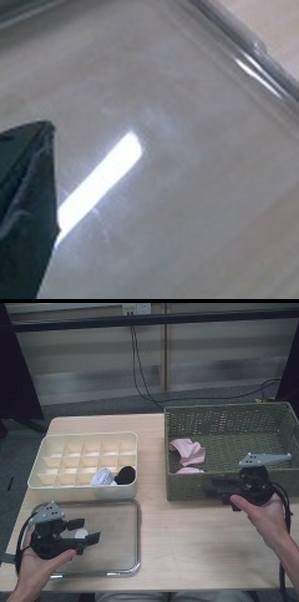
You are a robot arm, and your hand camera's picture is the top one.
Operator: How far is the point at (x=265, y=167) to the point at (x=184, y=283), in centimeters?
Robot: They're about 5.8 cm apart.
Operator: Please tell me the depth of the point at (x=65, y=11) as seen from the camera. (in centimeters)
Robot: Roughly 22.1 cm.
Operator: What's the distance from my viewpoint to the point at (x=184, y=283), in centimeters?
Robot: 17.2 cm from the camera.
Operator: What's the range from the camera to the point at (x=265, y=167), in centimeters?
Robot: That's 20.3 cm.
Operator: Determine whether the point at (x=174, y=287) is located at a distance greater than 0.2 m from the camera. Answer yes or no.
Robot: No.
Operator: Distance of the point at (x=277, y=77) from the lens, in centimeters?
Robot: The camera is 22.8 cm from the point at (x=277, y=77).
